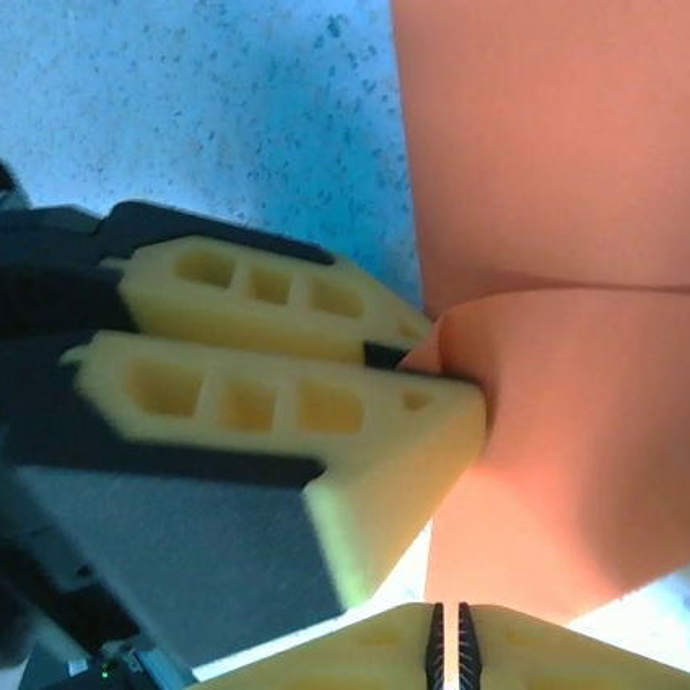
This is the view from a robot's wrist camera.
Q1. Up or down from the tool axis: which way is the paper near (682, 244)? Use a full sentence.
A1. To aim directly at the paper near (682, 244), the end effector must shift, in its own frame, up.

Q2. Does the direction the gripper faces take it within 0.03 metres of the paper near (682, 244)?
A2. no

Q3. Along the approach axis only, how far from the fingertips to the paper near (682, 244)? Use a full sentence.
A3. The forward offset of the paper near (682, 244) from the gripper's fingertips along the tool axis is 0.018 metres.

